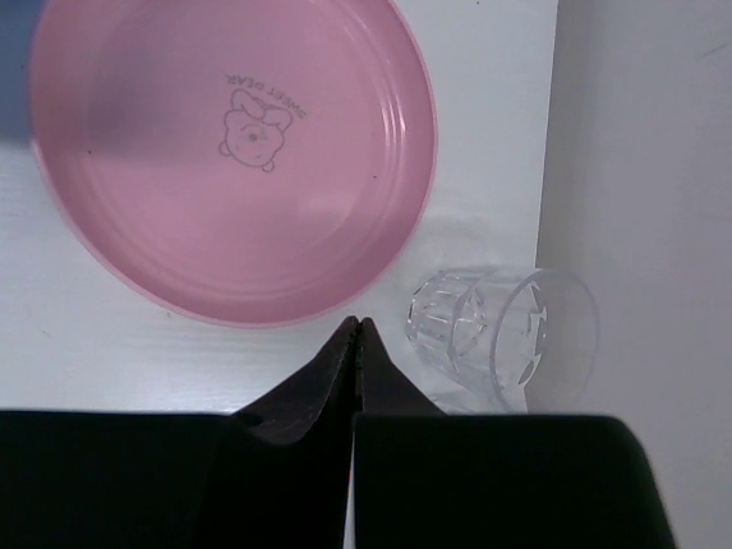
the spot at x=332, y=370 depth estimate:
0.102 m
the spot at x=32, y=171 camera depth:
0.219 m
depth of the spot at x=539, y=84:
0.360 m
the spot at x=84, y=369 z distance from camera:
0.237 m
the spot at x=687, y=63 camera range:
0.306 m
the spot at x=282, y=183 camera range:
0.272 m
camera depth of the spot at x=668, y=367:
0.314 m
